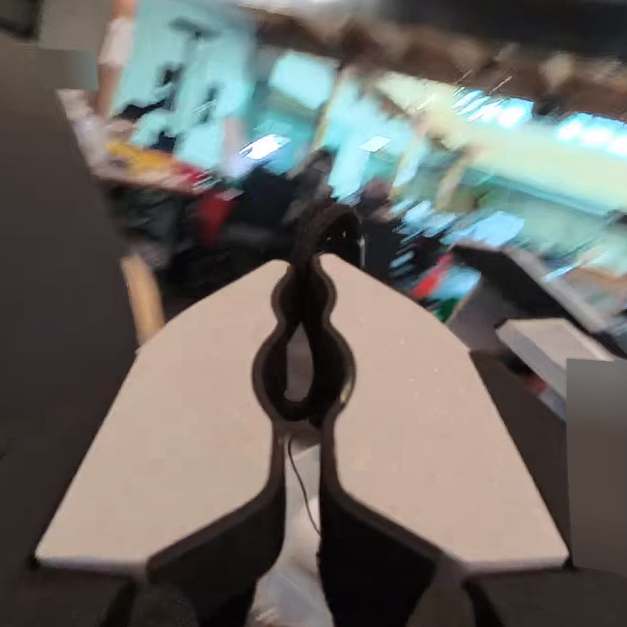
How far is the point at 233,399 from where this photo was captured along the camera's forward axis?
0.280 ft

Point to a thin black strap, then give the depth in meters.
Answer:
(325, 229), 0.147 meters

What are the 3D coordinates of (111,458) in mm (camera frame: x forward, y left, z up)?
(75, 28, -20)

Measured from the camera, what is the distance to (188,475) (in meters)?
0.073

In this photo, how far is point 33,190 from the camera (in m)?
0.438

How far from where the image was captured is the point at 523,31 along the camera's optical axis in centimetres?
400.3

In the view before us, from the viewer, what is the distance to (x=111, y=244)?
48.7 centimetres

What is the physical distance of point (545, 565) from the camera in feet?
0.208

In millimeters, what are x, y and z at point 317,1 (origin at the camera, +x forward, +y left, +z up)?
(4737, -27, 2735)

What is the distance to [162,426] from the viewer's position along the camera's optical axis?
0.080 m

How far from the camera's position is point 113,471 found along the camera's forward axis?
74 millimetres
